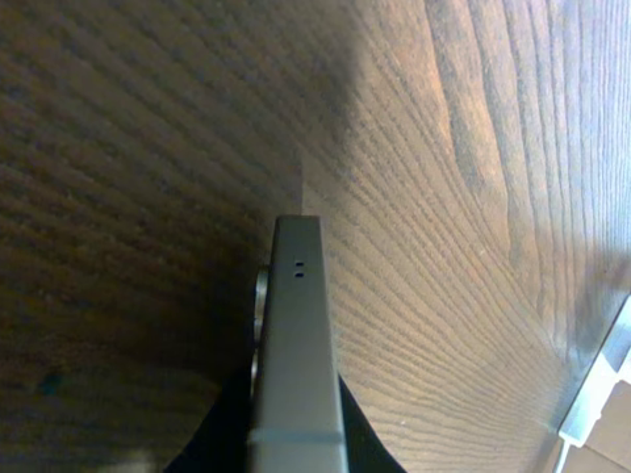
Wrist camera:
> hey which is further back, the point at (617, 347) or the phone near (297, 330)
The point at (617, 347).
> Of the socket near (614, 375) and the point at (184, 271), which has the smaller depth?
The point at (184, 271).
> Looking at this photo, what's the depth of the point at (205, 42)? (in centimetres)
6.4 cm.
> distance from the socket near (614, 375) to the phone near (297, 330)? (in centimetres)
63.6 cm.
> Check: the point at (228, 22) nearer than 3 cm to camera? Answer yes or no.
No.
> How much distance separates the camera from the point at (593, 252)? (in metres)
0.326 m.
